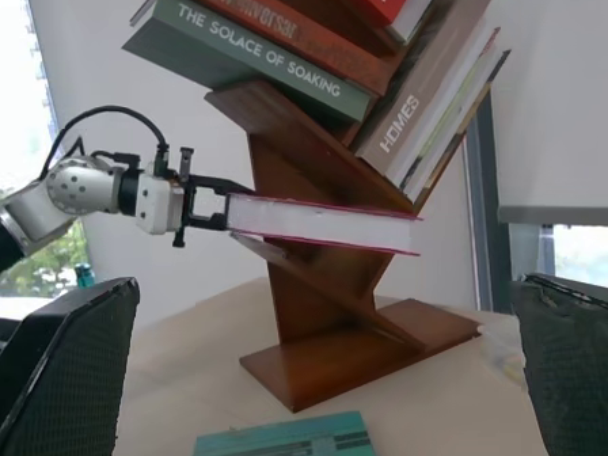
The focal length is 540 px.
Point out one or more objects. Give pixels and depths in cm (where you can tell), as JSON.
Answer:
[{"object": "wooden bookshelf", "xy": [352, 331]}, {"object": "pink book", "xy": [322, 221], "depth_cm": 48.1}]

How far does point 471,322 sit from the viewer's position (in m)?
0.69

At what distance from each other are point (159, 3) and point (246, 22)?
0.221ft

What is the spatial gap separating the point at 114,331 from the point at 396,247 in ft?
1.38

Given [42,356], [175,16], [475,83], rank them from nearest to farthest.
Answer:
1. [42,356]
2. [175,16]
3. [475,83]

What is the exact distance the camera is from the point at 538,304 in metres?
0.09

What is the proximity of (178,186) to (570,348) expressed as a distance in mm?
413

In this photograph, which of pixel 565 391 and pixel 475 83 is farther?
pixel 475 83

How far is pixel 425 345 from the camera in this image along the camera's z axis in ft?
1.99

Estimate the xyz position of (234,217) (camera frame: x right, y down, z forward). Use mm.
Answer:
(-63, -9, 478)

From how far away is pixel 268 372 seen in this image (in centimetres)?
59.0

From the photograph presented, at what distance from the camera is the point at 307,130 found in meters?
0.49

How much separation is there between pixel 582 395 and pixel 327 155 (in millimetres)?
453

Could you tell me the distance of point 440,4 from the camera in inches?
20.75

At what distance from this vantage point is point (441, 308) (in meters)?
0.75

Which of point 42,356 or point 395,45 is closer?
point 42,356

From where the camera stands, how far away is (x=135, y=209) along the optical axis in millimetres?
477

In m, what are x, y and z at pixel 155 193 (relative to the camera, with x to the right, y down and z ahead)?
(-0.126, -0.029, 0.446)
